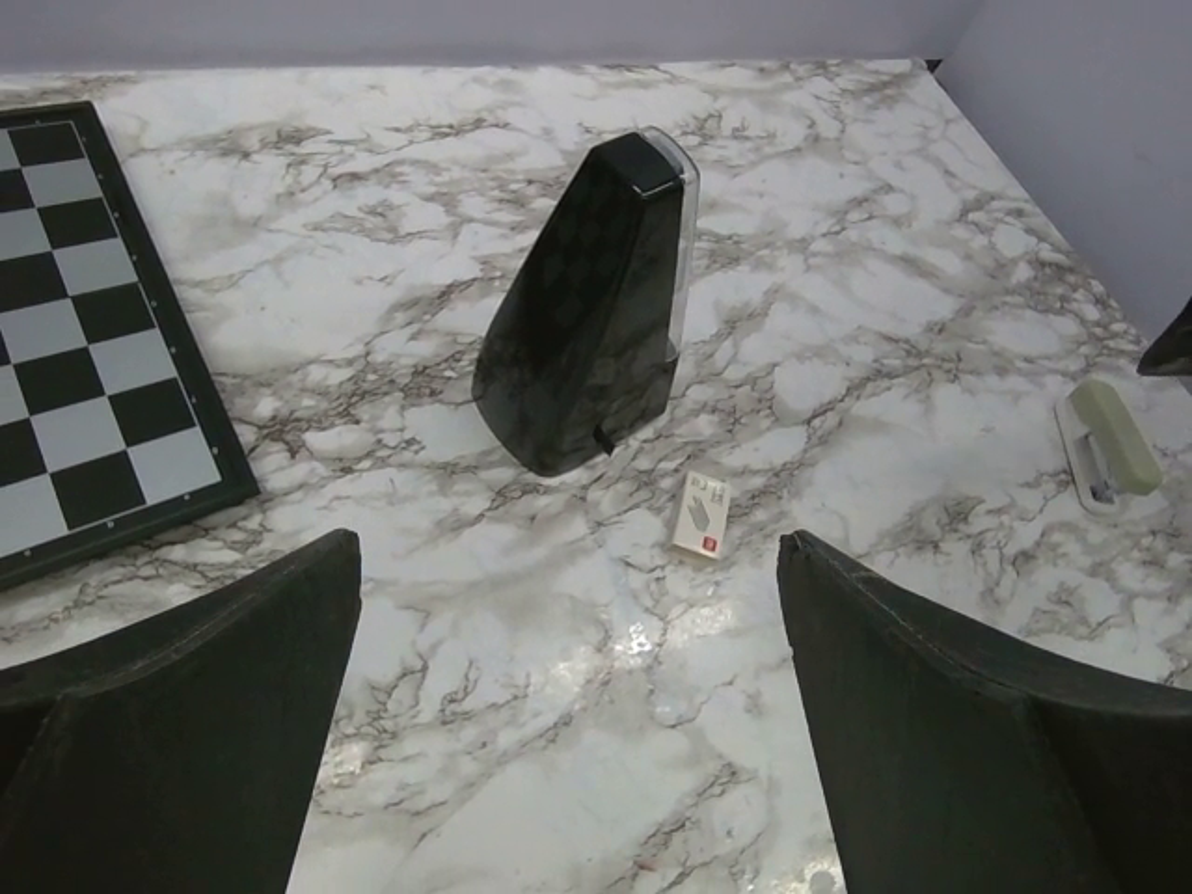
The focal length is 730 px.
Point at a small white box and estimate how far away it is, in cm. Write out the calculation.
Pixel: (701, 520)
Edges: (679, 511), (725, 519)
Apparent size = sqrt((725 - 679)^2 + (519 - 511)^2) = 47 px
Physical size ≈ 3.0 cm
Depth = focal length * physical size / apparent size = 730 * 3.0 / 47 = 46.6 cm
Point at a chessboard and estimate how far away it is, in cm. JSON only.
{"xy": [121, 451], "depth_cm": 37.8}
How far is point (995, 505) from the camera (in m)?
0.54
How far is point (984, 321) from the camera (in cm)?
63.6
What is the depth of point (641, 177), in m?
0.31
